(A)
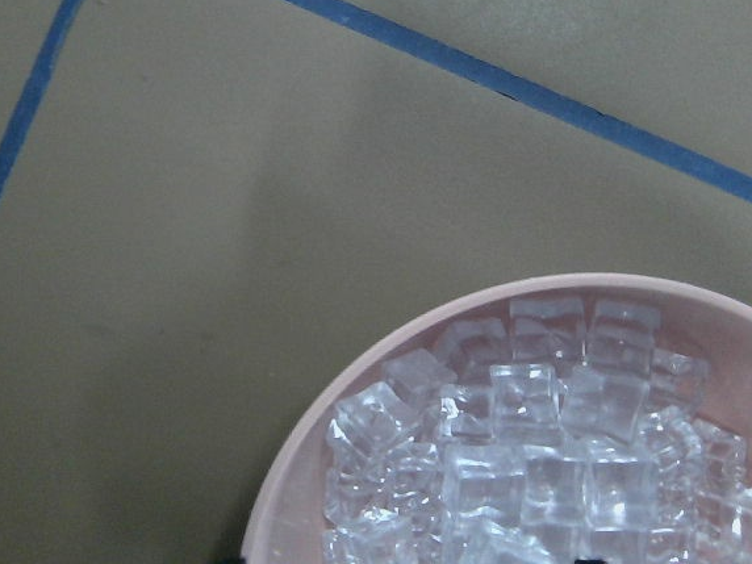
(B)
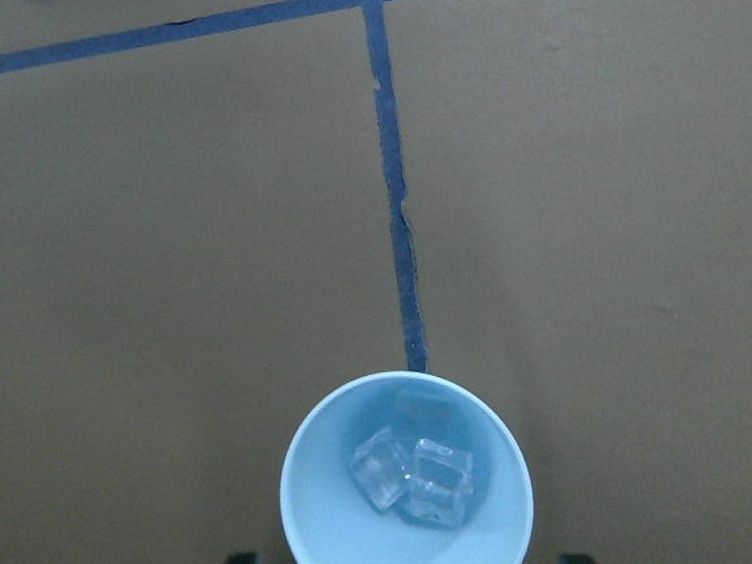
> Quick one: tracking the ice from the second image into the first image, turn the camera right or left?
right
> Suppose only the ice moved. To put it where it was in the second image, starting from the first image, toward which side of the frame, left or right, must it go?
left
